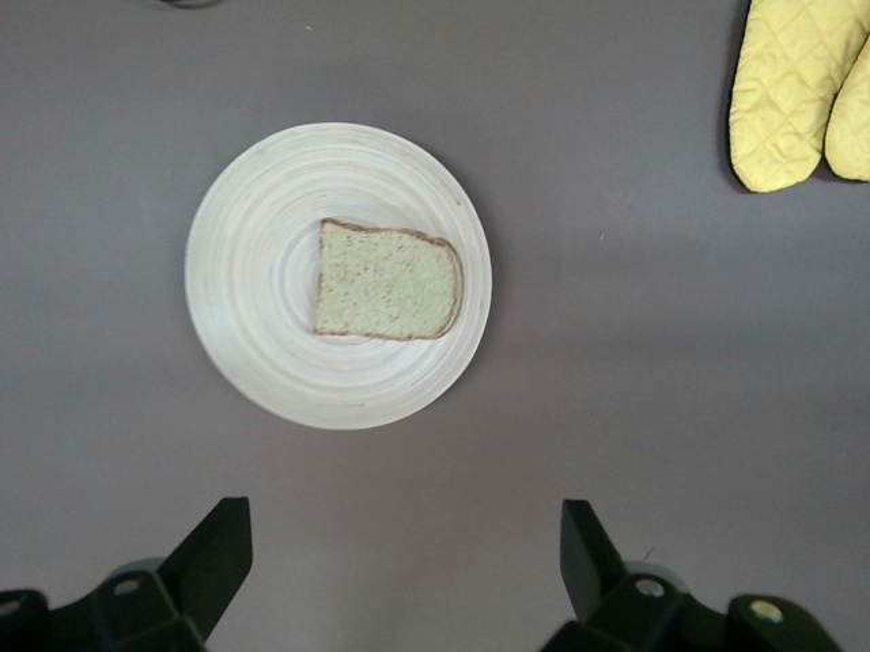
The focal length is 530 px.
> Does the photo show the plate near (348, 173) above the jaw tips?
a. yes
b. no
a
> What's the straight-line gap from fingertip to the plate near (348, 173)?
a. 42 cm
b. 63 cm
a
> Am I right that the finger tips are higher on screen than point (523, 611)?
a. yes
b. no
a
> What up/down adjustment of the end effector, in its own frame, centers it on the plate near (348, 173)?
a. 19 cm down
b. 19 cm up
b
